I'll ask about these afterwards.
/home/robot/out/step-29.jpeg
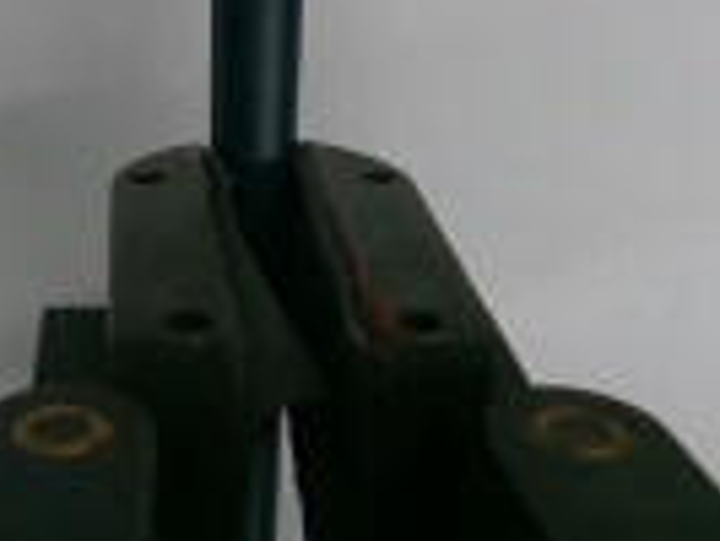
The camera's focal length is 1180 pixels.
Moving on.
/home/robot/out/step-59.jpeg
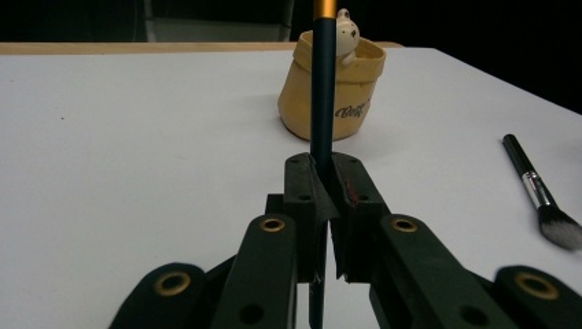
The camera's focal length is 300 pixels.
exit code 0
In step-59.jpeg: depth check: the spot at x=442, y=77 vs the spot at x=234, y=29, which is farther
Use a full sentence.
Checking the spot at x=442, y=77 against the spot at x=234, y=29, the farther from the camera turns out to be the spot at x=234, y=29.
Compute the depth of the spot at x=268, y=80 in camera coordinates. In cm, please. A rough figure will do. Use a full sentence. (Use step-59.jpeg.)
The scene depth at the spot at x=268, y=80 is 36 centimetres.
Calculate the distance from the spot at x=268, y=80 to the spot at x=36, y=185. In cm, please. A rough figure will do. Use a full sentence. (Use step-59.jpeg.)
The spot at x=268, y=80 and the spot at x=36, y=185 are 25 centimetres apart.
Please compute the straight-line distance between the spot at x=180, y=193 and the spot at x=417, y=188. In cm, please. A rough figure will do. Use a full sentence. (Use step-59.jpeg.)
Going straight from the spot at x=180, y=193 to the spot at x=417, y=188 covers 18 centimetres.
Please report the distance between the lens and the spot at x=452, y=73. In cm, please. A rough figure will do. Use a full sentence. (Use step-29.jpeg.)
In camera coordinates, the spot at x=452, y=73 has a depth of 14 centimetres.
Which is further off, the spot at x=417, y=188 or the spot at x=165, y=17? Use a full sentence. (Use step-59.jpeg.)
Ranking the spot at x=417, y=188 and the spot at x=165, y=17 by depth, the farther comes out as the spot at x=165, y=17.
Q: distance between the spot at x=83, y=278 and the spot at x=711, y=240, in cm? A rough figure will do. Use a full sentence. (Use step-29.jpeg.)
The vector from the spot at x=83, y=278 to the spot at x=711, y=240 has a length of 8 centimetres.
